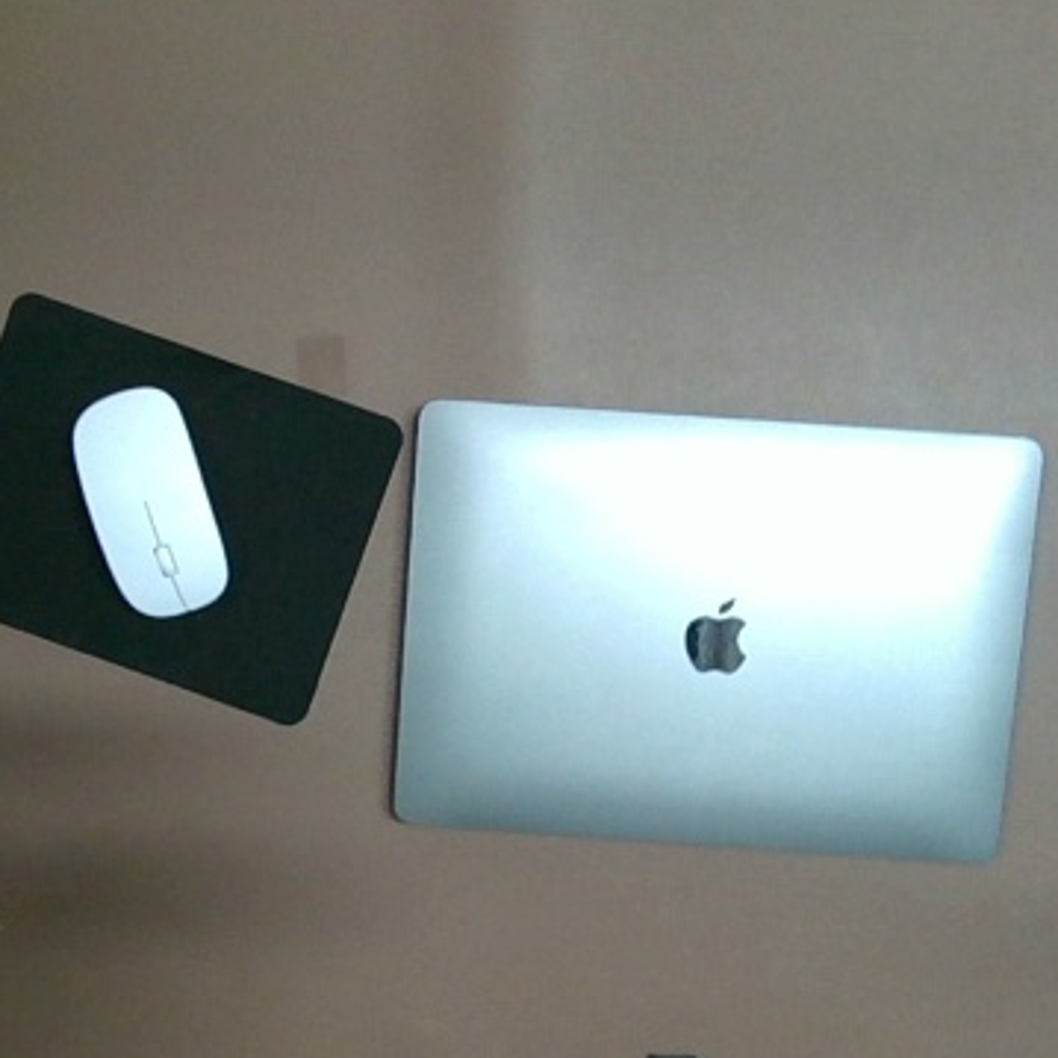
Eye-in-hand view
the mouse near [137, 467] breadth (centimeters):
6
